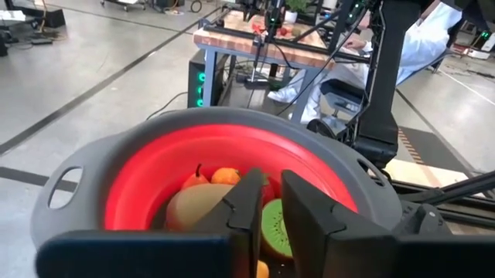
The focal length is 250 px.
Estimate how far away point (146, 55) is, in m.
3.184
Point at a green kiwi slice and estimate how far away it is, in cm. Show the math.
Location: (274, 232)
Endpoints: (268, 203), (279, 257)
Size in the image = sqrt((279 - 268)^2 + (257 - 203)^2) = 55 px
Physical size: about 4.6 cm
Distance from the camera = focal length * physical size / size in the image = 250 * 4.6 / 55 = 20.9 cm
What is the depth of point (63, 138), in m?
1.716
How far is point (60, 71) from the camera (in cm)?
250.0
